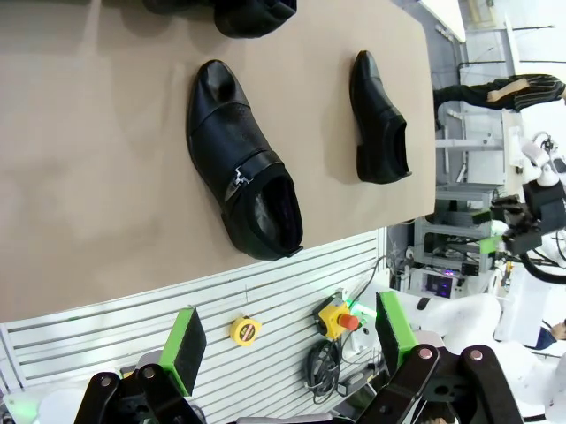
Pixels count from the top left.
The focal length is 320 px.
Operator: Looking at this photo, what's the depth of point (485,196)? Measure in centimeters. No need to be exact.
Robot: 209 centimeters
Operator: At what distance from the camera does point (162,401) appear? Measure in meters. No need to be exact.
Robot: 0.09 meters
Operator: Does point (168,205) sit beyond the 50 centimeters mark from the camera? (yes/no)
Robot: no
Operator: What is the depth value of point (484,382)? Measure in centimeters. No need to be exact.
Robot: 8 centimeters
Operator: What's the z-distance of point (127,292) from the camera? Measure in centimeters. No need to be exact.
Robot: 36 centimeters
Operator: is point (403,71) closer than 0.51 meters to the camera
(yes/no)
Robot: no
